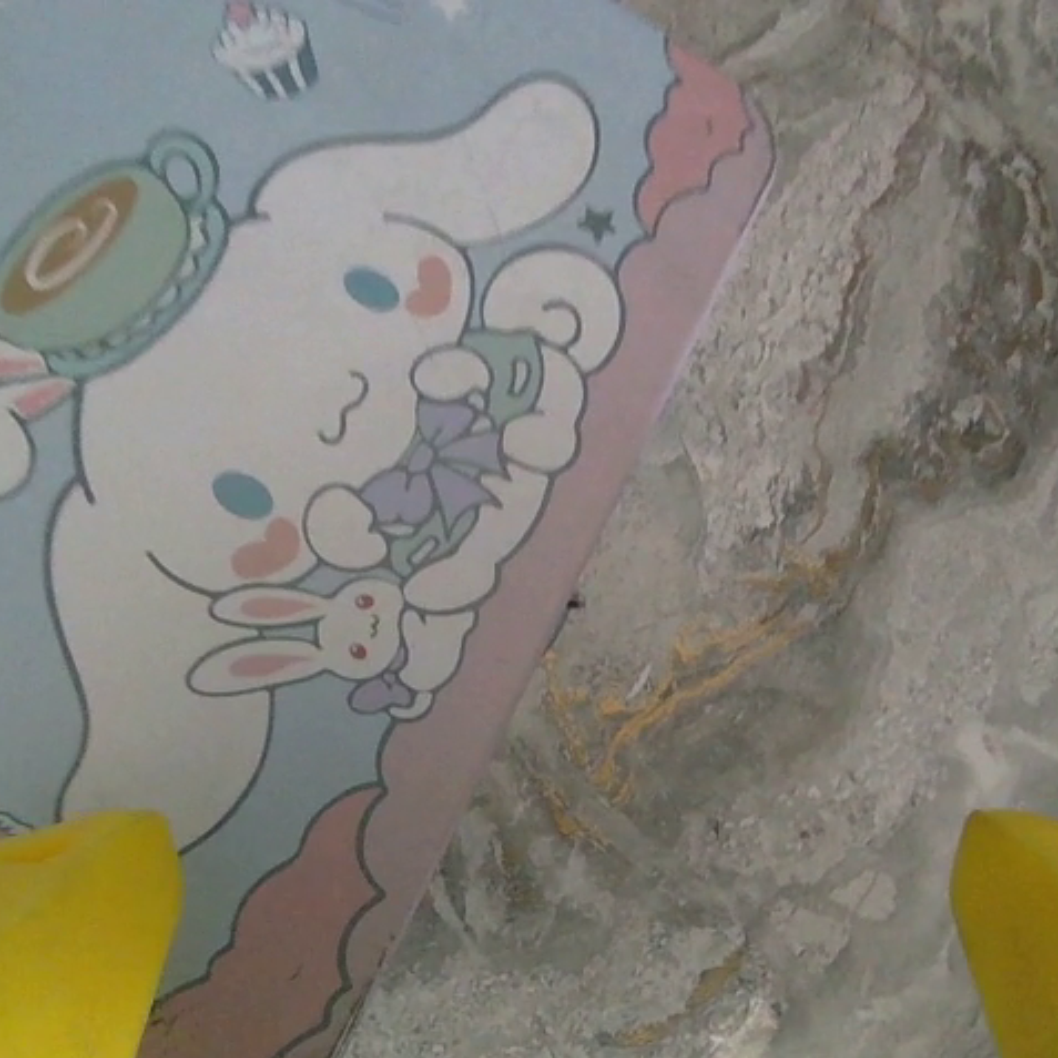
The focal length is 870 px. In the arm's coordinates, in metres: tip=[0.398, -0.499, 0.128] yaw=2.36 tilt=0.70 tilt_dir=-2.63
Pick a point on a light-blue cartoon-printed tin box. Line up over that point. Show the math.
Light-blue cartoon-printed tin box: at (267, 322)
Going straight down, the gripper lands at: (459, 795)
Gap right in the image ≈ -0.037 m
Gap up in the image ≈ 0.069 m
Image right, in the arm's axes = (cos(yaw), sin(yaw)) = (cos(2.36), sin(2.36)) = (-0.710, 0.704)
Image up, in the arm's axes = (-sin(yaw), cos(yaw)) = (-0.704, -0.710)
Move = gap right · image right + gap up · image up = -0.037 · (-0.710, 0.704) + 0.069 · (-0.704, -0.710) = (-0.022, -0.075) m
New position = tip + move = (0.398, -0.499) + (-0.022, -0.075) = (0.376, -0.574) m
Length of the move = √((-0.022)² + (-0.075)²) = 0.078 m
Lined up before the move (within 0.02 m)? 0.078 ≥ 0.02, so no
